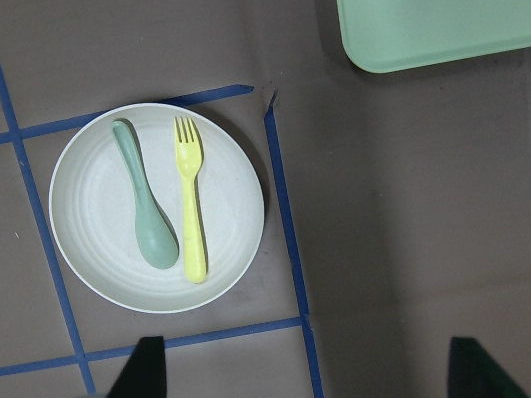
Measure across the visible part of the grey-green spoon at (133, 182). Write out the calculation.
Actual span ≈ 14.6 cm
Opposite edges: (112, 127), (167, 267)
Span in the image = √((167 - 112)² + (267 - 127)²) = 150 px
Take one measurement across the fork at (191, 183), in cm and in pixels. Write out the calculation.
Actual span ≈ 15.8 cm
Opposite edges: (186, 118), (199, 282)
Span in the image = √((199 - 186)² + (282 - 118)²) = 165 px
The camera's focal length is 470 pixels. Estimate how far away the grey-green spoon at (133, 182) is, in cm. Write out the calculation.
Depth = focal length × actual span / span in the image = 470 × 14.6 / 150 = 45.7 cm
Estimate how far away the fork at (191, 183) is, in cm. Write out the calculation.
Depth = focal length × actual span / span in the image = 470 × 15.8 / 165 = 45.0 cm
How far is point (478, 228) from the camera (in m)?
0.46
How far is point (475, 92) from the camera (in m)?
0.43
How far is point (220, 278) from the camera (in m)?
0.46
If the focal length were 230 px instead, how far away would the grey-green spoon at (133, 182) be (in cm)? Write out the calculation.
Depth = focal length × actual span / span in the image = 230 × 14.6 / 150 = 22.4 cm
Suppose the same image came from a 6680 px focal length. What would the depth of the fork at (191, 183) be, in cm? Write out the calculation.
Depth = focal length × actual span / span in the image = 6680 × 15.8 / 165 = 639.7 cm
